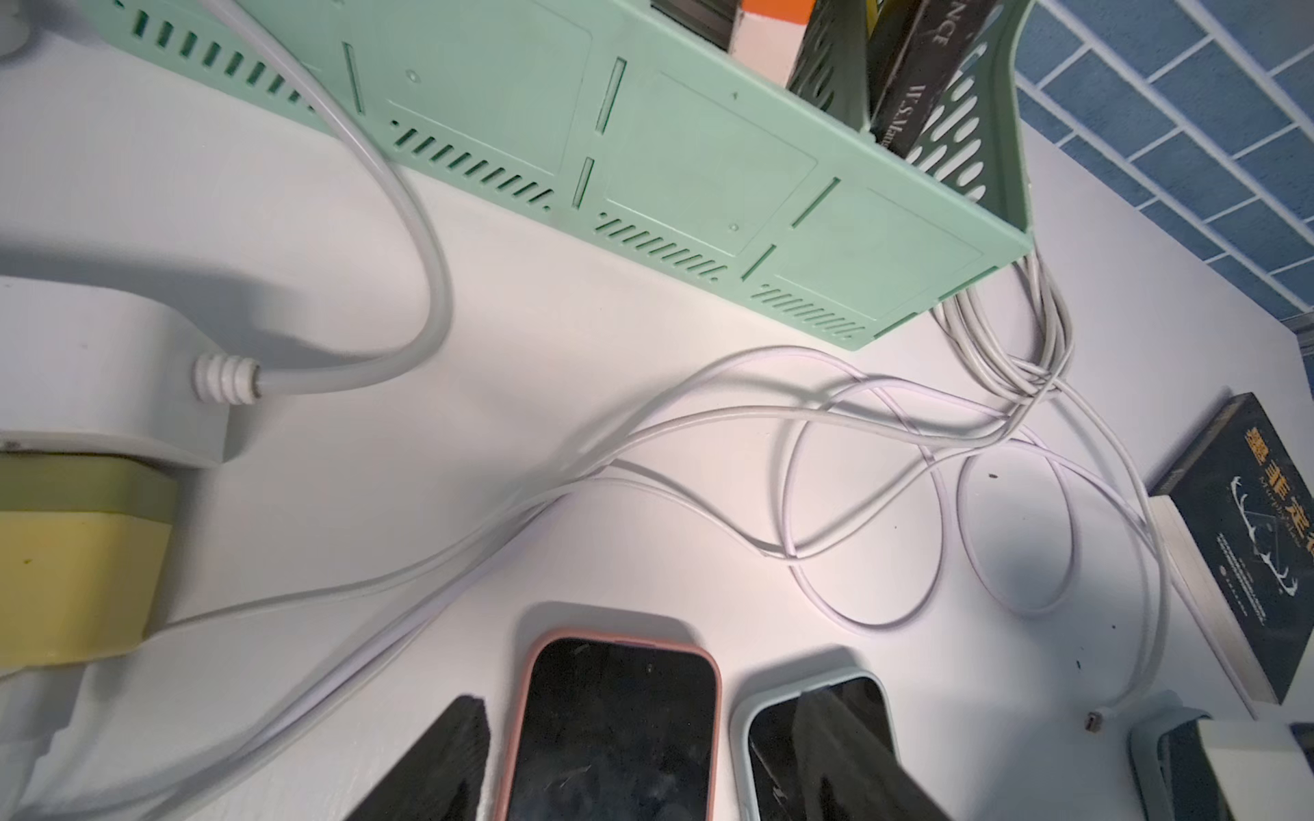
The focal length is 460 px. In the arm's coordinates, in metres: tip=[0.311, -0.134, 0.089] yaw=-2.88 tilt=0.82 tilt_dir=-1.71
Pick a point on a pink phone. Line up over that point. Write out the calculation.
Pink phone: pixel (613, 731)
Spot straight below the gripper: (566, 643)
Error right in the image ≈ 0.016 m
Error up in the image ≈ -0.026 m
Image right, in the arm's axes = (cos(yaw), sin(yaw)) = (cos(-2.88), sin(-2.88)) = (-0.966, -0.259)
Image up, in the arm's axes = (-sin(yaw), cos(yaw)) = (0.259, -0.966)
Move = error right · image right + error up · image up = 0.016 · (-0.966, -0.259) + (-0.026) · (0.259, -0.966) = (-0.022, 0.021) m
Target = tip + move = (0.311, -0.134) + (-0.022, 0.021) = (0.289, -0.113) m
Length of the move = √((-0.022)² + 0.021²) = 0.030 m
Lined up already (within 0.02 m)? 0.030 ≥ 0.02, so no
